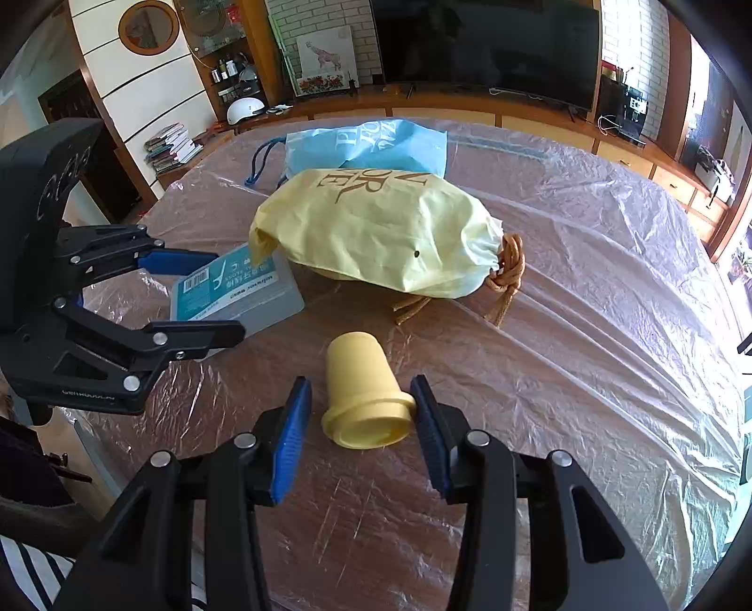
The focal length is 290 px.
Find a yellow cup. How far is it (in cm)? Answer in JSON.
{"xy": [369, 414], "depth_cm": 9.5}
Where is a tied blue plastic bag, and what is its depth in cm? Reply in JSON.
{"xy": [390, 143], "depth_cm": 18.9}
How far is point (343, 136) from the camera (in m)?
0.177
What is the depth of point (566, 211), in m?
0.179
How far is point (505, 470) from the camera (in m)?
0.061
